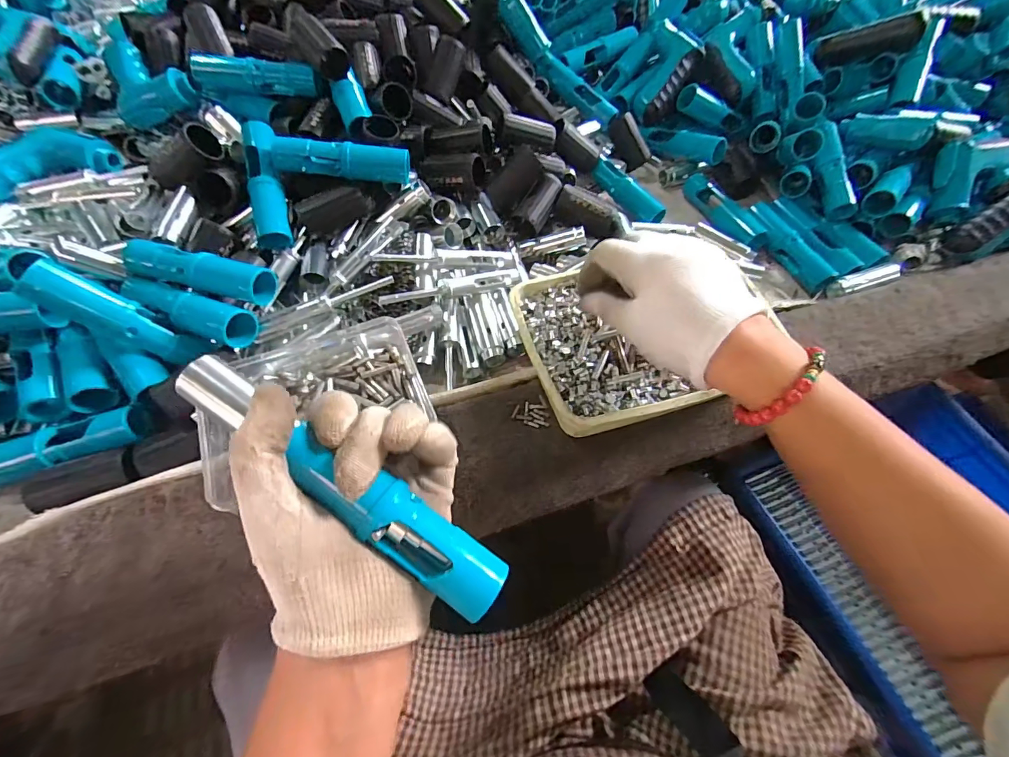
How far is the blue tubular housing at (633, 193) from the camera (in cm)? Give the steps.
Opposite edges: (595, 167), (659, 222)
Physical span ≈ 10.0 cm
Apparent span = sqrt((659 - 595)^2 + (222 - 167)^2) = 84 px
Focal length ≈ 430 px
Depth = focal length * physical span / apparent span = 430 * 10.0 / 84 = 51.2 cm
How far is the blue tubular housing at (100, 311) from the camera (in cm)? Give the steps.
Opposite edges: (23, 269), (195, 358)
Physical span ≈ 14.7 cm
Apparent span = sqrt((195 - 23)^2 + (358 - 269)^2) = 194 px
Depth = focal length * physical span / apparent span = 430 * 14.7 / 194 = 32.6 cm
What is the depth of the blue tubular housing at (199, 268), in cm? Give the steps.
Opposite edges: (123, 252), (277, 290)
Physical span ≈ 12.9 cm
Apparent span = sqrt((277 - 123)^2 + (290 - 252)^2) = 159 px
Depth = focal length * physical span / apparent span = 430 * 12.9 / 159 = 34.9 cm
